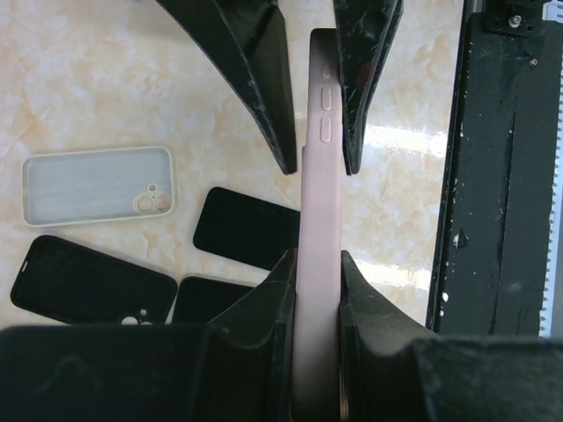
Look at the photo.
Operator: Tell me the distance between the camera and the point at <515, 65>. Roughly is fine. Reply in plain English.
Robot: It's about 17 inches away.
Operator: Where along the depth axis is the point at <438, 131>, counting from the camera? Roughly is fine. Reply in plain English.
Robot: It's roughly 17 inches from the lens.
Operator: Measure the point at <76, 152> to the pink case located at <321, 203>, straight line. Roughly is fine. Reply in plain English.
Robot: That's roughly 15 inches.
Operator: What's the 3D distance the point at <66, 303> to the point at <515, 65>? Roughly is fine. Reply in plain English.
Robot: About 22 inches.
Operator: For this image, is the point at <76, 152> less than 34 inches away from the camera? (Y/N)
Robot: Y
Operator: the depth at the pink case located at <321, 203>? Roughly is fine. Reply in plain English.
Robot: Close to 4 inches.
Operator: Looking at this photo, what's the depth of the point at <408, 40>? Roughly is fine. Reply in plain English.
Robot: The camera is 17 inches from the point at <408, 40>.
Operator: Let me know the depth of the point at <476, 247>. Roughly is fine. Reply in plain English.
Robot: 16 inches, roughly.
